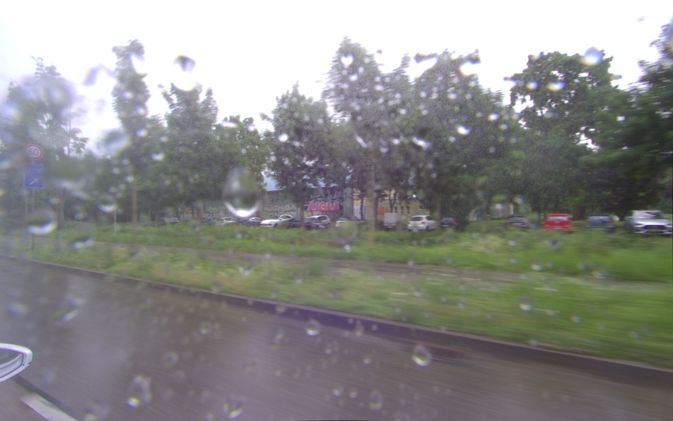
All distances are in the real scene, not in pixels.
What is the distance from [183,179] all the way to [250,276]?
12302 mm

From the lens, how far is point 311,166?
2268 centimetres

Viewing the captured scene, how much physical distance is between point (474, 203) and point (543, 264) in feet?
85.7

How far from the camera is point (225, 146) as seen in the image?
17674 millimetres

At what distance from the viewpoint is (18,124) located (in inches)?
524

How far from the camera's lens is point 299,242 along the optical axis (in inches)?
597

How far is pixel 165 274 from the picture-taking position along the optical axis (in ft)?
26.2

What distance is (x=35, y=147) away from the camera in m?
13.8

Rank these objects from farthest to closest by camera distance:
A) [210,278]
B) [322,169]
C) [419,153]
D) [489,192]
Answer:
[489,192] > [322,169] > [419,153] > [210,278]

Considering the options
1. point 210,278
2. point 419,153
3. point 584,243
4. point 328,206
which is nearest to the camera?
point 210,278

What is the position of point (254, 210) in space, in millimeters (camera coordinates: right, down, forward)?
(-12892, -923, 53920)

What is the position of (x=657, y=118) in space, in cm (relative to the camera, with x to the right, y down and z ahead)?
(1199, -354, 1287)

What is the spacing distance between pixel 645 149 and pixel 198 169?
20.0 meters

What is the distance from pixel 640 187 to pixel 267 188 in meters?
42.6

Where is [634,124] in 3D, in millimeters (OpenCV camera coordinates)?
(11588, -3449, 13380)

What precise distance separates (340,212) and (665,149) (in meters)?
33.7

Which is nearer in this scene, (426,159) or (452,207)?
(426,159)

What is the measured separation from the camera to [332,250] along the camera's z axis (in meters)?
12.9

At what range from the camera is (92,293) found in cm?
692

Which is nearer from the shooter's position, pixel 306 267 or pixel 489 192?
pixel 306 267

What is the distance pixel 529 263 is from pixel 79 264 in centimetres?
1301

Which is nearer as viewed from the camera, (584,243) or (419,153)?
(584,243)

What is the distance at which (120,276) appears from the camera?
28.4ft
